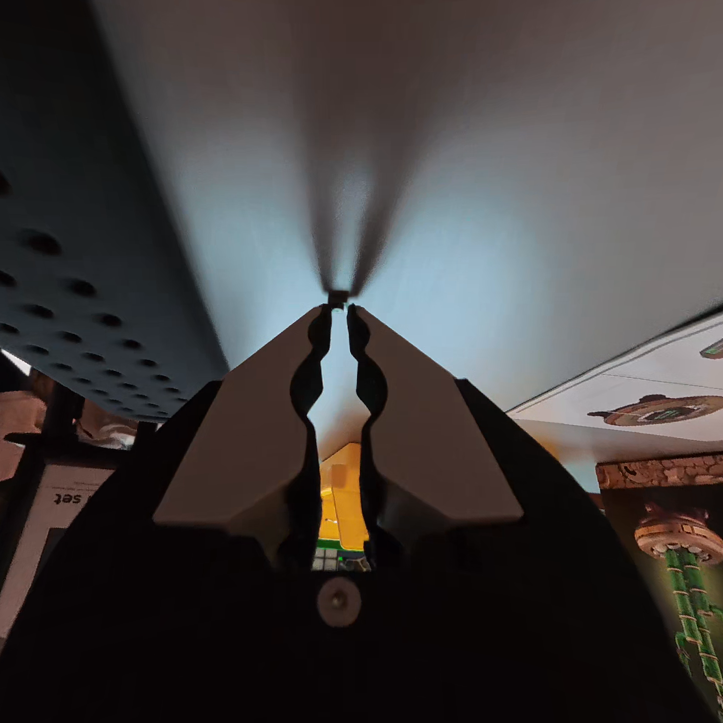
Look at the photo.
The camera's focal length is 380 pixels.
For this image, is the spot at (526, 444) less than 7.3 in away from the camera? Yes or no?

yes

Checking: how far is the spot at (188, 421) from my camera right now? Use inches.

3.3 in

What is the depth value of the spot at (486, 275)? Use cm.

13.3 cm

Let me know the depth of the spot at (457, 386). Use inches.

3.8 in

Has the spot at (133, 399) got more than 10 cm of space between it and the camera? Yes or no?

yes

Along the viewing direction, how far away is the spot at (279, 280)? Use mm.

141 mm

